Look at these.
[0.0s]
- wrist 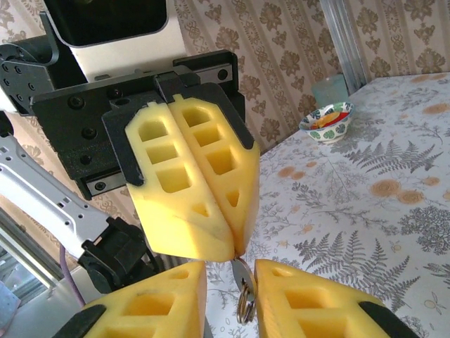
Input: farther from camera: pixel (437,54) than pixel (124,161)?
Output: yes
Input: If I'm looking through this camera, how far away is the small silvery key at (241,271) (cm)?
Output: 9.5 cm
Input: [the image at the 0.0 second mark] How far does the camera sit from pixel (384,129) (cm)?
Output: 54.7 cm
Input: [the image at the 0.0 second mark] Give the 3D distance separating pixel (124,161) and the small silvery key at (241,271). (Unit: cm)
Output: 5.6 cm
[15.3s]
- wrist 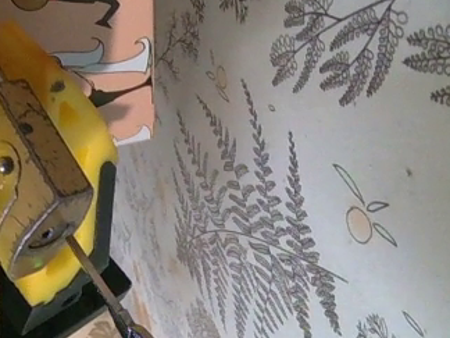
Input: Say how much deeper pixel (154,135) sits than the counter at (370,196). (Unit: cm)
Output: 16.1 cm
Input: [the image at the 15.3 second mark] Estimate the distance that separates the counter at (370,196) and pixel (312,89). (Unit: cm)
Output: 2.7 cm
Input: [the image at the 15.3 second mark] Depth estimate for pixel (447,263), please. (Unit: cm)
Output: 9.3 cm
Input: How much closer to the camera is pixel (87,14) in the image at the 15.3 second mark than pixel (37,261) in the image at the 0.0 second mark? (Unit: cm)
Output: 51.6 cm
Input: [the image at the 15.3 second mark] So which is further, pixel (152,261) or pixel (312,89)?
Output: pixel (152,261)
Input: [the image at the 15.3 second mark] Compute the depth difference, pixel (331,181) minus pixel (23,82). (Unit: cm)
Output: 2.9 cm
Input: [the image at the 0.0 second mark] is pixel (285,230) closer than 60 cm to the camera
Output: yes
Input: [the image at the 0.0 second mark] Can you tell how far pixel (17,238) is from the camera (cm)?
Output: 63.2 cm
